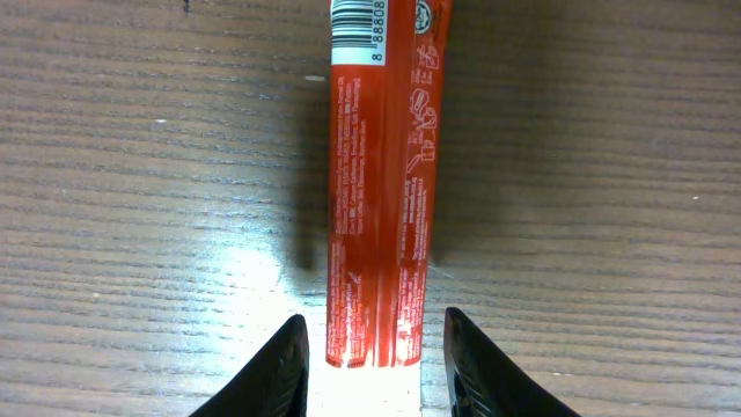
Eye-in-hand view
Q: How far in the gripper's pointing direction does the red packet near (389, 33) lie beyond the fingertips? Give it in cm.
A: Approximately 2.1 centimetres.
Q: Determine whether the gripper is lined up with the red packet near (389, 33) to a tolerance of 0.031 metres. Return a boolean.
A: False
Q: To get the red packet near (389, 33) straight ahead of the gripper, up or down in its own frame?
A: Up.
